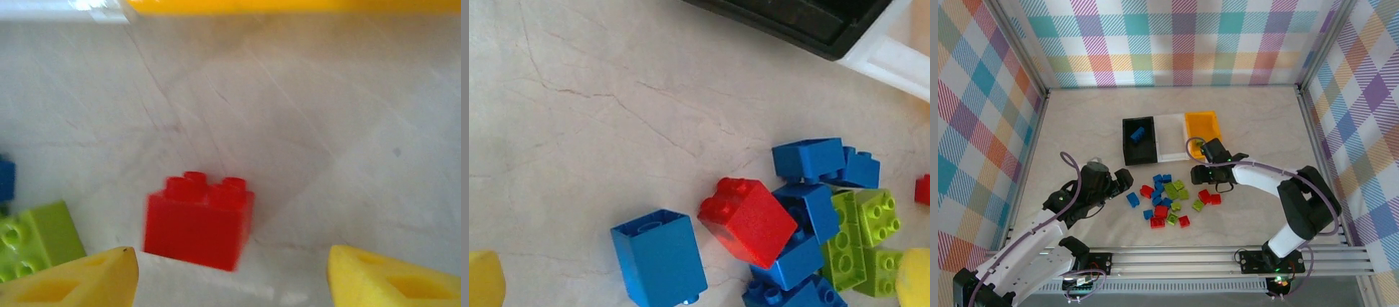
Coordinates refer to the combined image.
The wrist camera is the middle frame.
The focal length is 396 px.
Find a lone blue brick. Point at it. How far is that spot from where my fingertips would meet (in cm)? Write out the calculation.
Where the fingertips would meet: pixel (699, 270), depth: about 9.3 cm
Lone blue brick: pixel (660, 262), depth: about 18.2 cm
Ahead = object depth - fingertip depth = 18.2 - 9.3 = 8.9 cm
Right of the fingertips: about -1.7 cm
Down from the fingertips: about 3.0 cm
Total distance = sqrt(ahead^2 + right^2 + down^2) = sqrt(8.9^2 + (-1.7)^2 + 3.0^2) = 9.5 cm
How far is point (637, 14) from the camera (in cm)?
22.2
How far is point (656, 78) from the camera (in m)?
0.224
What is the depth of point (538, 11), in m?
0.196
